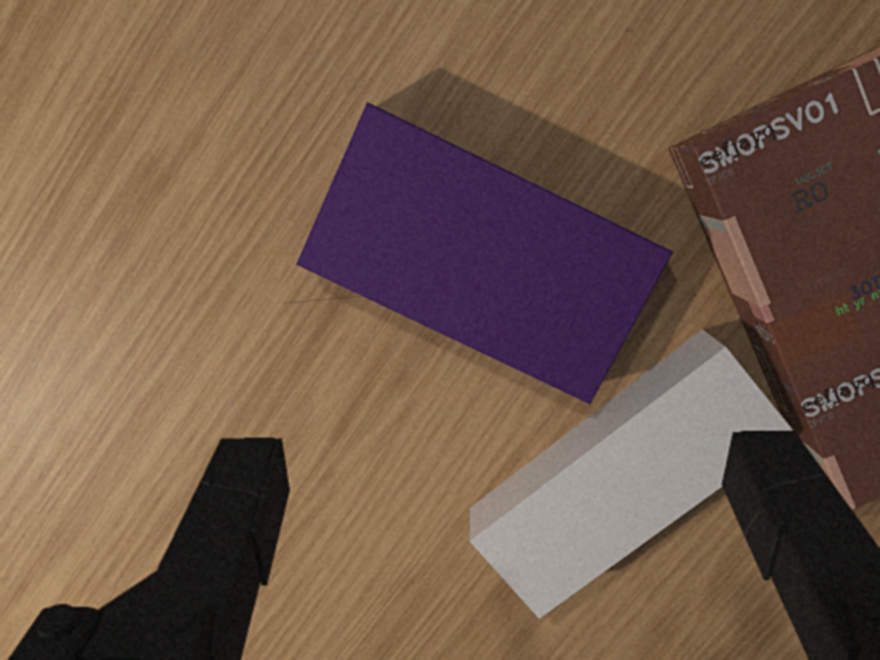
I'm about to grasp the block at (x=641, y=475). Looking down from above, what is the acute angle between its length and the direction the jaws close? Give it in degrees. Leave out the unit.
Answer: 39
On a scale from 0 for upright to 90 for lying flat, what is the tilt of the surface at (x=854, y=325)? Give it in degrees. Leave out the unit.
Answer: 90
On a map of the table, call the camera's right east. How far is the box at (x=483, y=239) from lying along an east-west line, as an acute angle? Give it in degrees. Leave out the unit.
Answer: 25
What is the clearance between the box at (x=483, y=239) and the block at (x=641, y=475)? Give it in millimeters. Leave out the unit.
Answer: 12
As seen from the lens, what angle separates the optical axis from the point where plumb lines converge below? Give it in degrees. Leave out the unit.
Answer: 12
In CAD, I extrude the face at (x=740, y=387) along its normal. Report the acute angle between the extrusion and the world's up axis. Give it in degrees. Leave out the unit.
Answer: 0
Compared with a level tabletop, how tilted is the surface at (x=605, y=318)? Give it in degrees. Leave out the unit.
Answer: 0
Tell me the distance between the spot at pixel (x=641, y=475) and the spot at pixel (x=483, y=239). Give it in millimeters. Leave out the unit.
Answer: 106
